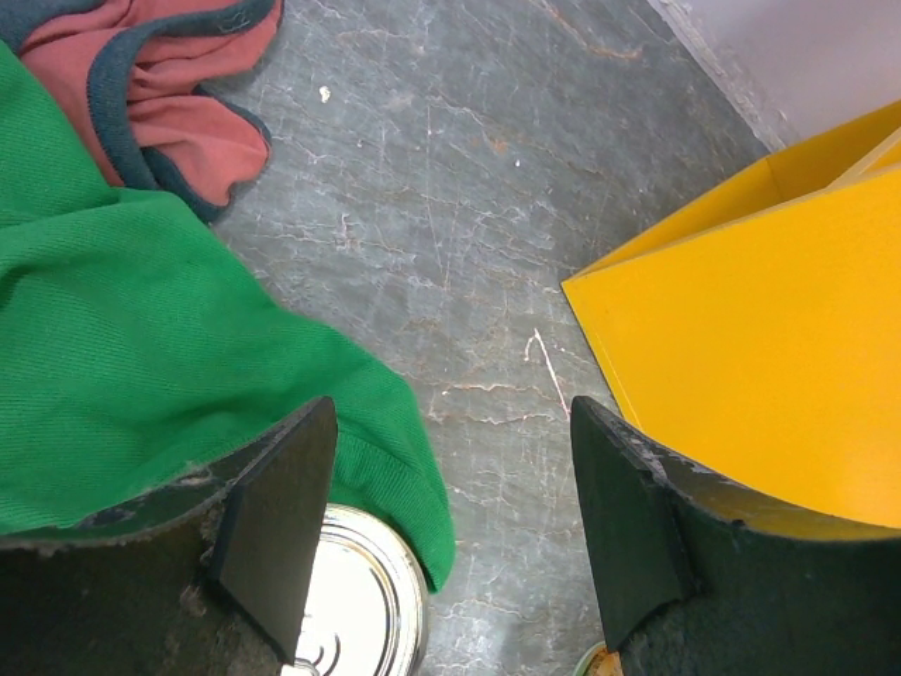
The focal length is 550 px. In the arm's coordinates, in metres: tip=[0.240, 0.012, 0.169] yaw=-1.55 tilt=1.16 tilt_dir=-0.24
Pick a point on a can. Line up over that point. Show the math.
Can: at (363, 627)
Going straight down, the gripper lands at: (289, 431)
Offset right in the picture ~ 0.002 m
Offset up in the picture ~ -0.070 m
Picture right, in the arm's axes = (cos(yaw), sin(yaw)) = (cos(-1.55), sin(-1.55)) = (0.021, -1.000)
Picture up, in the arm's axes = (-sin(yaw), cos(yaw)) = (1.000, 0.021)
Move = offset right * picture right + offset up * picture up = 0.002 * (0.021, -1.000) + (-0.070) * (1.000, 0.021) = (-0.070, -0.003) m
Target = tip + move = (0.240, 0.012) + (-0.070, -0.003) = (0.170, 0.009) m
Length of the move = sqrt((-0.070)**2 + (-0.003)**2) = 0.070 m
Lined up to begin with (within 0.02 m)? 0.070 >= 0.02, so no
